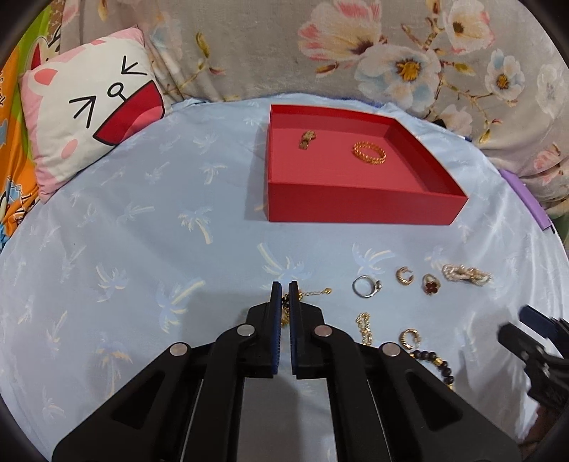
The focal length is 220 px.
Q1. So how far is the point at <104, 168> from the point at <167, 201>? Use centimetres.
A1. 20.8

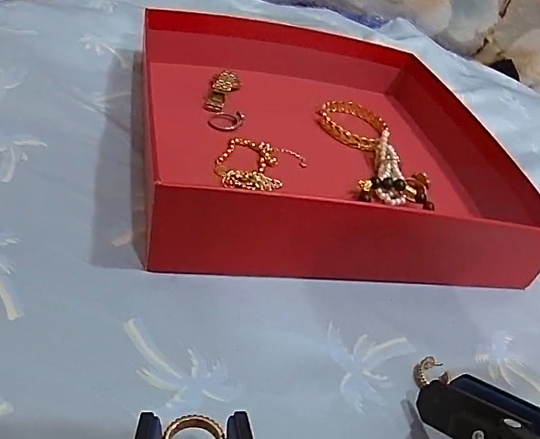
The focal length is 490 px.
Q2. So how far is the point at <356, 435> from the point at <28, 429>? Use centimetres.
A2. 12.3

